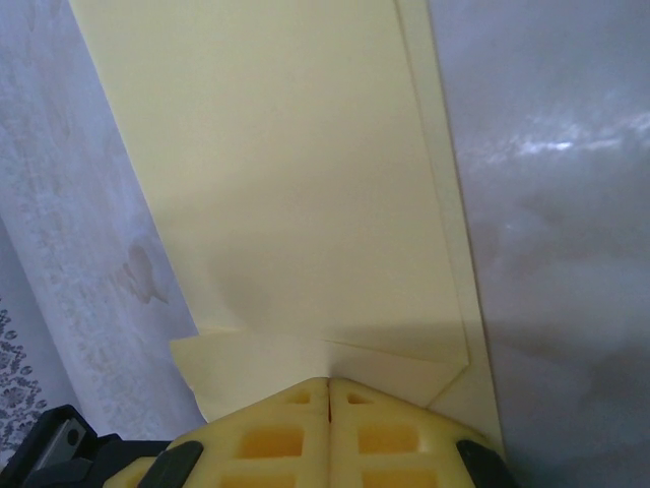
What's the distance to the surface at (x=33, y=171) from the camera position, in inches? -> 11.0 in.
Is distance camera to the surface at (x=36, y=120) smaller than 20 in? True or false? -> True
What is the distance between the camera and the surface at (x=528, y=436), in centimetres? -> Looks like 6.1 cm.
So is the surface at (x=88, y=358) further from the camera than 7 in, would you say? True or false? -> True
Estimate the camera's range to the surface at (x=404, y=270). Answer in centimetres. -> Close to 6.7 cm.
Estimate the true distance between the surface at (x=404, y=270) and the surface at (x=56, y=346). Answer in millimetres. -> Estimated: 676 mm.
